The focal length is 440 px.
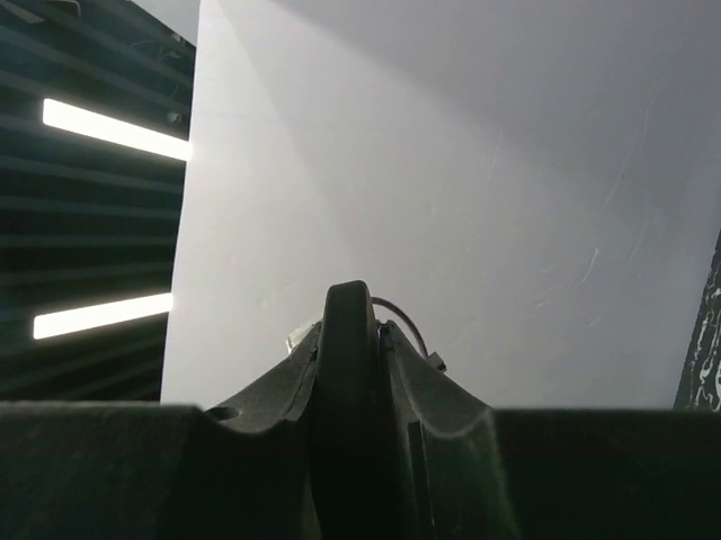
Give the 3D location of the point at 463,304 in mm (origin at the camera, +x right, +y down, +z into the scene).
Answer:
(179, 52, 774)

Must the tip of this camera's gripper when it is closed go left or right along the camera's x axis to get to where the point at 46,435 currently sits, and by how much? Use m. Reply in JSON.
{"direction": "left", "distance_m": 0.022}

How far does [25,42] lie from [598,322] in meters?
2.460

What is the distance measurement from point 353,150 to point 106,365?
2.181 meters

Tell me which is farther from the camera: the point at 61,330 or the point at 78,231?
the point at 78,231

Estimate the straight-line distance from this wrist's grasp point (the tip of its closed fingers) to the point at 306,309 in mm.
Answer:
723

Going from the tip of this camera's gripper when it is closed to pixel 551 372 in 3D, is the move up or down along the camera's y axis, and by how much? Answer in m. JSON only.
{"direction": "down", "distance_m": 0.146}

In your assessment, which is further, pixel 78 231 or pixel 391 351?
pixel 78 231

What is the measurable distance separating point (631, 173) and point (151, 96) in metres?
2.584

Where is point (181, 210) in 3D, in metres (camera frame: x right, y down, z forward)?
(-0.381, -0.135, 0.937)

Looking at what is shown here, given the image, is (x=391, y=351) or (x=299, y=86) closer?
(x=391, y=351)

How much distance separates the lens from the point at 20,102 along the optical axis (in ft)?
6.142

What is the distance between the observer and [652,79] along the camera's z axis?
0.665 metres

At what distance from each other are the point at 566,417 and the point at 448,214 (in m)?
0.758

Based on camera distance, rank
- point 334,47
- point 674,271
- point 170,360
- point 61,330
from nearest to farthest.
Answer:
1. point 674,271
2. point 334,47
3. point 170,360
4. point 61,330

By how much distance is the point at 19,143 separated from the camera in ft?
6.087

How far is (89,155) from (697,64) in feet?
7.757

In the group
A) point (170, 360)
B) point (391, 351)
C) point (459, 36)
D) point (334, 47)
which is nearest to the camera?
point (391, 351)

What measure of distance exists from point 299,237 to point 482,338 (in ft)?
1.274

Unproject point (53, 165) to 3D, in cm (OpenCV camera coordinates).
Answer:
(-139.9, -49.4, 198.5)

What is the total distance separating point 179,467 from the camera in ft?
0.102

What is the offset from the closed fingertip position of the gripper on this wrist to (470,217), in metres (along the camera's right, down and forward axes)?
(0.189, -0.118, 0.611)

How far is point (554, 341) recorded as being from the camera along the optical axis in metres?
0.733

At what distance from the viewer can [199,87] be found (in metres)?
0.899

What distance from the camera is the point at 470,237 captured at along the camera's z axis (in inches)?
30.00

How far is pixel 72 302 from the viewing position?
212.2cm

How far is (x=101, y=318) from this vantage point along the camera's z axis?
1914 millimetres
